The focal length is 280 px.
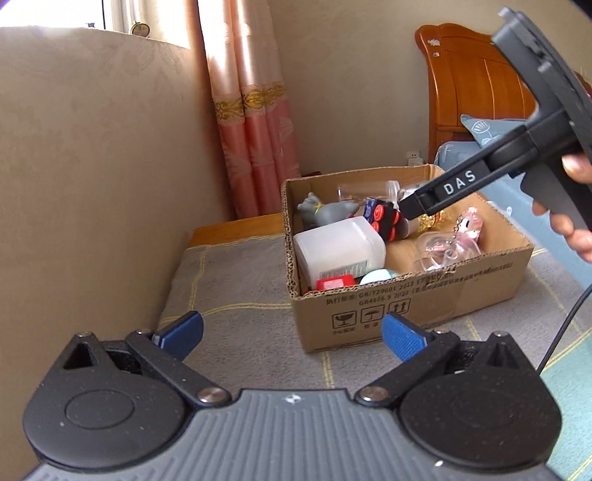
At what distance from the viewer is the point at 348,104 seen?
43.32 inches

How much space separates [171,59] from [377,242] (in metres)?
0.467

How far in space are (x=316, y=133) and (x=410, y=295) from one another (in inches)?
44.54

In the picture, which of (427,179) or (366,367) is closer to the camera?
(366,367)

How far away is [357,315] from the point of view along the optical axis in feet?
0.672

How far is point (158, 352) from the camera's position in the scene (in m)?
0.078

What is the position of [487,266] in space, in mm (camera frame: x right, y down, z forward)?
(164, 15, 191)

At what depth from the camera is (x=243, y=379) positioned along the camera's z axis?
0.701 feet

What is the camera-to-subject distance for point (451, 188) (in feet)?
0.393

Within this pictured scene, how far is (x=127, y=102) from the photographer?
10.18 inches

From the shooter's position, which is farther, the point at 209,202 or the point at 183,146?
the point at 209,202

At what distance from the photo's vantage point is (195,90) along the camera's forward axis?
1.635ft

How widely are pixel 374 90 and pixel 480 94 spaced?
0.524 metres

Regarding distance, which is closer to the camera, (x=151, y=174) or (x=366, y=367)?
(x=366, y=367)

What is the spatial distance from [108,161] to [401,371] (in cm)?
30.4

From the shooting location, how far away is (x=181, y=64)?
42.1 centimetres

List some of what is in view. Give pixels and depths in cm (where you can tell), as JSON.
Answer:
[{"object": "white container", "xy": [339, 248], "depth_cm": 25.8}, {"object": "mint earbud case", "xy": [376, 277]}, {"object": "beige wall", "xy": [93, 185], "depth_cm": 20.6}, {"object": "cardboard box", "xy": [425, 295], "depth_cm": 20.0}]

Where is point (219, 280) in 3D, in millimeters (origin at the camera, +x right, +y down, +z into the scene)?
(-89, 38, 320)
